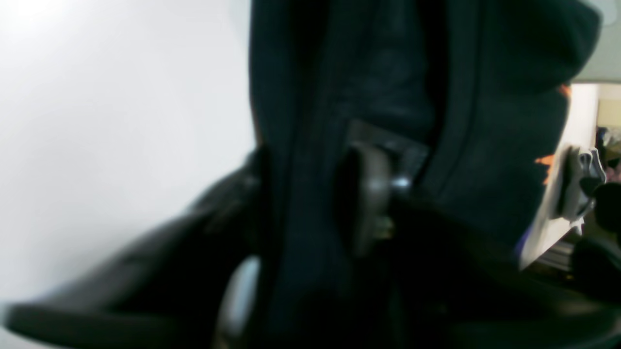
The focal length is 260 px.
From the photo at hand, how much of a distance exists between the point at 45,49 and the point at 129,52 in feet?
0.067

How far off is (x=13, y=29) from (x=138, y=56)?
29 millimetres

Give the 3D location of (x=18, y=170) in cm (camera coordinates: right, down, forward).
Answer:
(-8.4, -0.2, 7.3)

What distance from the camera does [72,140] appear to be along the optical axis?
7.9cm

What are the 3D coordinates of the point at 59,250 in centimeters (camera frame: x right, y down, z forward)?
(-8.0, 2.3, 8.1)

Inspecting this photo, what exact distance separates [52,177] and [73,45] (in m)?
0.040

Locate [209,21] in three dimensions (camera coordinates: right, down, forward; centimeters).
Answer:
(-3.8, -5.6, 9.5)

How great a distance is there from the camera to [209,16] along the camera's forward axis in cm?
9.4

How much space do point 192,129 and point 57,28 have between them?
0.045m

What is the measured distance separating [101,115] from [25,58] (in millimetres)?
22

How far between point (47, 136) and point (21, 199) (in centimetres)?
1.9

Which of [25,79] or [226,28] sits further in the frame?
[226,28]

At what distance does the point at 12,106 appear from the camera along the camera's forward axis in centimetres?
7.1

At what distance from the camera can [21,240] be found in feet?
0.248

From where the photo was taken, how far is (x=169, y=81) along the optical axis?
9.1 cm

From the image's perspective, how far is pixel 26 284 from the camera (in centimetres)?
7.8

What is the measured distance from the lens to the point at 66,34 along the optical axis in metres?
0.075

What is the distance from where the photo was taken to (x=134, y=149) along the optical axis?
8.9cm

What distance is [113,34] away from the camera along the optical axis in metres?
0.081
